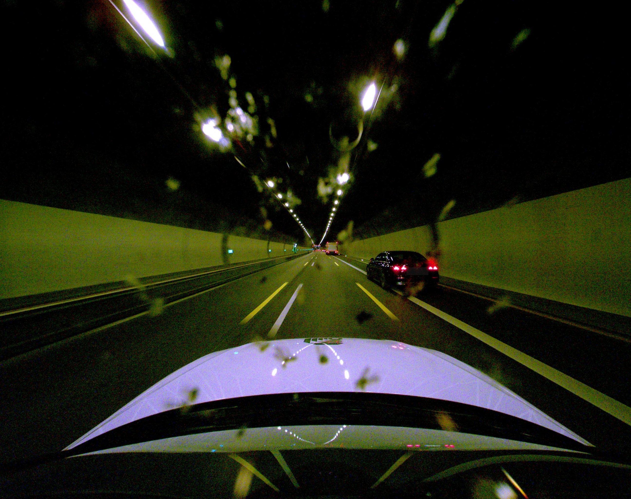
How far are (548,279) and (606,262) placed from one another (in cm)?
146

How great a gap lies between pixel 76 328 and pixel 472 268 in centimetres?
1293

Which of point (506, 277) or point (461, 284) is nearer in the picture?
point (506, 277)

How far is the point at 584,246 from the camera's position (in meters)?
6.16

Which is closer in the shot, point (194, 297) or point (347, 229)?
point (194, 297)

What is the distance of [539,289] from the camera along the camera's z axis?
23.6 feet

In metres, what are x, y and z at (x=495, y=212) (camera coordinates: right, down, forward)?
(6.70, -1.33, 9.00)

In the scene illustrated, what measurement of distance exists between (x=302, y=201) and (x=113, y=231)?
23.0m

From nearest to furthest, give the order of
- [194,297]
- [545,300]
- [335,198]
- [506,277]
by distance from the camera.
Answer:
1. [545,300]
2. [194,297]
3. [506,277]
4. [335,198]

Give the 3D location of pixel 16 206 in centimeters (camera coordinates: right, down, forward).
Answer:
(-977, -134, 759)

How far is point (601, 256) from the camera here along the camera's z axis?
227 inches

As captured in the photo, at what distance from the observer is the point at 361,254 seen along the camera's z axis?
39.4 metres

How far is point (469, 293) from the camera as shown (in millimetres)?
7800

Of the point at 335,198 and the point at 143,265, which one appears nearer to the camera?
the point at 143,265

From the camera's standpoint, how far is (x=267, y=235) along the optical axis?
4163 centimetres

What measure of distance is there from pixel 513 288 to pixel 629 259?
313 cm

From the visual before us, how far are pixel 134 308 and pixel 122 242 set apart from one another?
27.2 feet

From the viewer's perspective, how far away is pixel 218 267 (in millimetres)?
20215

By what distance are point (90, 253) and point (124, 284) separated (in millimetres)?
1801

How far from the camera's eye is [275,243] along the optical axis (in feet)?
166

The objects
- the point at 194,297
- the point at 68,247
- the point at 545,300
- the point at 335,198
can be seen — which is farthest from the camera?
the point at 335,198

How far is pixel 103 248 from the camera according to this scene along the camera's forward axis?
35.4ft

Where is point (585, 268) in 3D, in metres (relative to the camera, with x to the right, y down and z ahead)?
(6.86, 0.51, 6.09)
